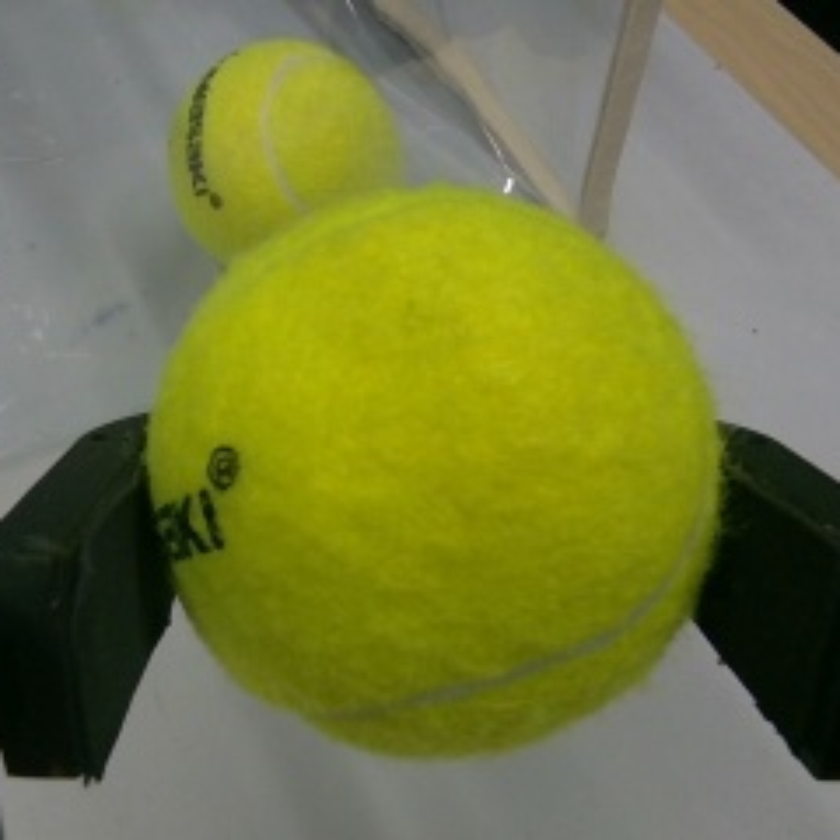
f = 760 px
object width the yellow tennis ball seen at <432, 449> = 5.6 centimetres
